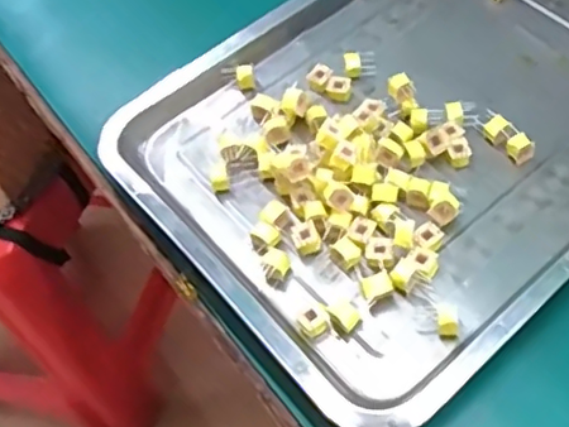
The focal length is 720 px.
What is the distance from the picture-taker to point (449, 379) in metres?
0.360

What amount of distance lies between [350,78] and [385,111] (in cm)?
4.0

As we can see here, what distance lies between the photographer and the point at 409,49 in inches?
20.63

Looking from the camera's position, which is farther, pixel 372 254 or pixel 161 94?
pixel 161 94

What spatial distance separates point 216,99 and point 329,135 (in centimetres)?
11.4

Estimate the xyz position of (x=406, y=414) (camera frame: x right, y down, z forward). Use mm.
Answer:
(60, 98, 353)

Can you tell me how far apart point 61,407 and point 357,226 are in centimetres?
85.4

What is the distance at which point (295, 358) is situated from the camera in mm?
381

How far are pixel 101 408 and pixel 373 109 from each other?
83.1 cm

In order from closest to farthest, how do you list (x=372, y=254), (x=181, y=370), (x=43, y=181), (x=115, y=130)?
(x=372, y=254) < (x=115, y=130) < (x=43, y=181) < (x=181, y=370)

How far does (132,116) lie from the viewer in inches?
19.64

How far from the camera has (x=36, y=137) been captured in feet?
3.077

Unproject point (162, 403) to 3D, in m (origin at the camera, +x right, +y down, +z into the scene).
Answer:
(-0.179, 0.283, 1.132)

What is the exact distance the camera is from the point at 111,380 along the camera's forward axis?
3.722 ft

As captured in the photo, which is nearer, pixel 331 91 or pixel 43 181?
pixel 331 91

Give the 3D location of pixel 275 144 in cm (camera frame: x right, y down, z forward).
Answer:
(-0.5, -4.6, 47.3)

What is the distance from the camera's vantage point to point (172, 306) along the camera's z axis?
1097 mm

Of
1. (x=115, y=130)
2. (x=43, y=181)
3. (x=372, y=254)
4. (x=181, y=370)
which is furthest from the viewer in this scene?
(x=181, y=370)

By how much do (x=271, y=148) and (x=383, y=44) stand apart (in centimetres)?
13.0

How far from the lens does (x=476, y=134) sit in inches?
18.23

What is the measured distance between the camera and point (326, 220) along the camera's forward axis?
430 mm
